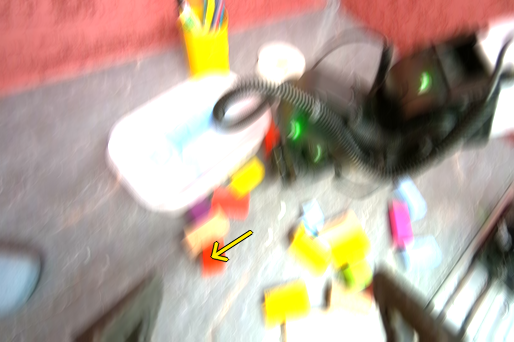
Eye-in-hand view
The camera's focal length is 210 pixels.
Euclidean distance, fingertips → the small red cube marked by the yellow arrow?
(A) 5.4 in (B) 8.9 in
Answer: (B) 8.9 in
